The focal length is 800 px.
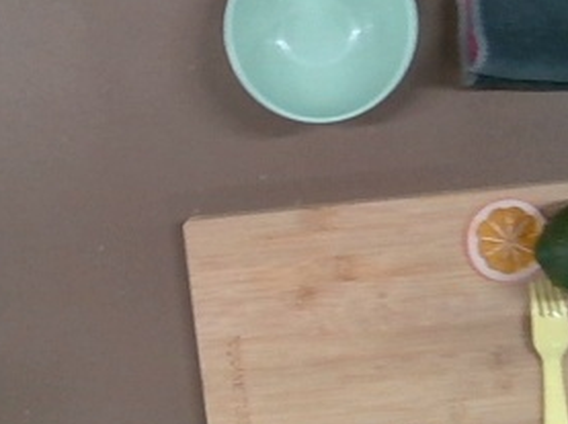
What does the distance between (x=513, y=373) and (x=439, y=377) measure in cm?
5.1

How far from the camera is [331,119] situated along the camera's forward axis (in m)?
0.511

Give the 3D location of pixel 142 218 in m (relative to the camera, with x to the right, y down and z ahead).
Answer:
(-0.104, 0.004, 0.579)

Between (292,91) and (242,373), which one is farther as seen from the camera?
(242,373)

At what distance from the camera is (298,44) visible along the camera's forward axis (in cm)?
54.5

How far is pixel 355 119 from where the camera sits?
564 millimetres

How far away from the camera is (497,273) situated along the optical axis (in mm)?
565

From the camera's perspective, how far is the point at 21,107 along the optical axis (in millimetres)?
566

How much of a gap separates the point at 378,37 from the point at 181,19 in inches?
5.49

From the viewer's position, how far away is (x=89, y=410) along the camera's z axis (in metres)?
0.605

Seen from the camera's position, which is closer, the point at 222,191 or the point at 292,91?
the point at 292,91

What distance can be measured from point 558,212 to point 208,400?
0.283 m

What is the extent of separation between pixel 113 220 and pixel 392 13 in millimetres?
247

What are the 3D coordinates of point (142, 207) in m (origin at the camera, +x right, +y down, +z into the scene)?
(-0.104, -0.003, 0.578)

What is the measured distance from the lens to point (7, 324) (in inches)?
23.39

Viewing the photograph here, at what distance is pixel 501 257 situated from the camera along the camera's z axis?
56.2cm

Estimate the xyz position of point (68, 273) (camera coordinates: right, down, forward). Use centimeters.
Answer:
(-16.1, 4.6, 58.7)

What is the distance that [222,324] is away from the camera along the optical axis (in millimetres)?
579

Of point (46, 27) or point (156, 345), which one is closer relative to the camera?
point (46, 27)

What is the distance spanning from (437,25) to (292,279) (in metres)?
0.205

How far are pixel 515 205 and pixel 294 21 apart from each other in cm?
19.8
